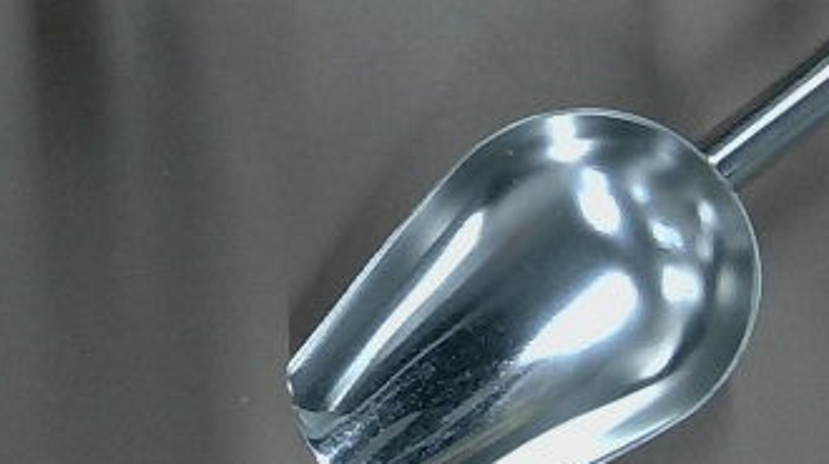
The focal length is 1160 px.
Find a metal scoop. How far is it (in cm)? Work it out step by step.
Pixel: (563, 299)
Edges: (609, 111), (735, 362)
Size in pixels = √((735 - 609)² + (362 - 111)²) = 281 px
True size ≈ 7.9 cm
Distance from the camera = focal length · true size / size in pixels = 1160 · 7.9 / 281 = 32.6 cm
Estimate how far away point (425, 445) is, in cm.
35.0
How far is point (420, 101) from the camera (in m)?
0.372
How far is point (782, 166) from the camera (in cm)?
36.6
